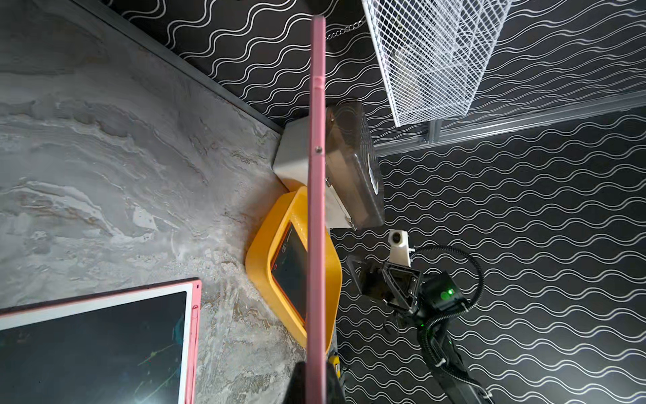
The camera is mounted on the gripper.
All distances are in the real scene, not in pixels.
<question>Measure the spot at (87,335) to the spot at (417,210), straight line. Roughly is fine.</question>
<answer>approximately 80 centimeters</answer>
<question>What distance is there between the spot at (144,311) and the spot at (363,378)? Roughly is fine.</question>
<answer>approximately 77 centimeters</answer>
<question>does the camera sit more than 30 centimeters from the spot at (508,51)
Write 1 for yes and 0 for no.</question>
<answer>1</answer>
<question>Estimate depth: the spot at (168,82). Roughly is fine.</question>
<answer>approximately 31 centimeters</answer>
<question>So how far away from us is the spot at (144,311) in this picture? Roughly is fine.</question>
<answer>approximately 27 centimeters</answer>
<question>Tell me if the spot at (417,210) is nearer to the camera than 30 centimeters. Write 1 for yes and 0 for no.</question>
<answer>0</answer>
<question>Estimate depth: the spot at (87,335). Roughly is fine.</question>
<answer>approximately 23 centimeters</answer>
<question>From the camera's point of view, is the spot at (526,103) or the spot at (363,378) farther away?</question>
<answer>the spot at (363,378)</answer>
